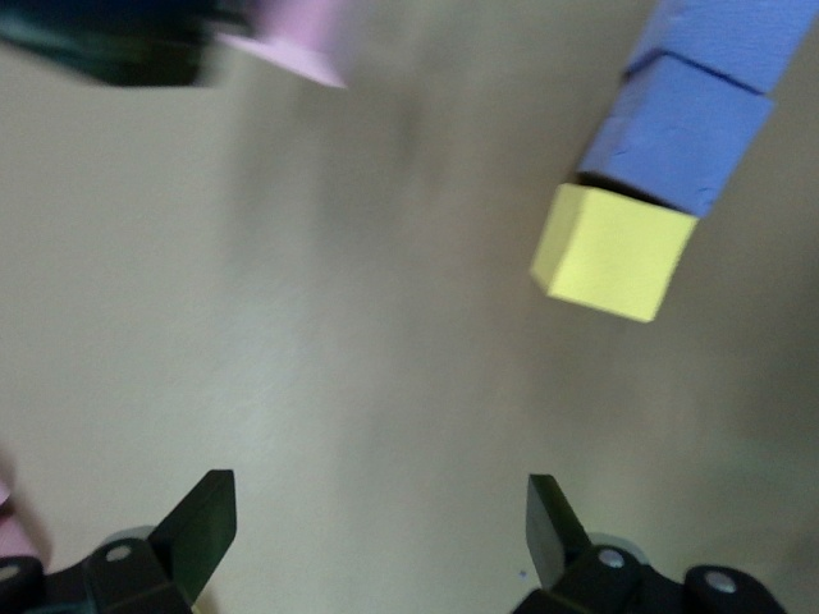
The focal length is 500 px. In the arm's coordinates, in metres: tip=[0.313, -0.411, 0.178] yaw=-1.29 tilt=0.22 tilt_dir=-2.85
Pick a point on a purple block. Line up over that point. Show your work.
Purple block: at (677, 134)
Where the gripper would land: (397, 318)
Gap right in the image ≈ 0.147 m
Gap up in the image ≈ 0.116 m
Image right, in the arm's axes = (cos(yaw), sin(yaw)) = (cos(-1.29), sin(-1.29)) = (0.277, -0.961)
Image up, in the arm's axes = (-sin(yaw), cos(yaw)) = (0.961, 0.277)
Move = gap right × image right + gap up × image up = 0.147 × (0.277, -0.961) + 0.116 × (0.961, 0.277) = (0.152, -0.109) m
Goal = tip + move = (0.313, -0.411) + (0.152, -0.109) = (0.465, -0.520) m
Length of the move = √(0.152² + (-0.109)²) = 0.187 m
Lined up to begin with (within 0.02 m)? 0.187 ≥ 0.02, so no
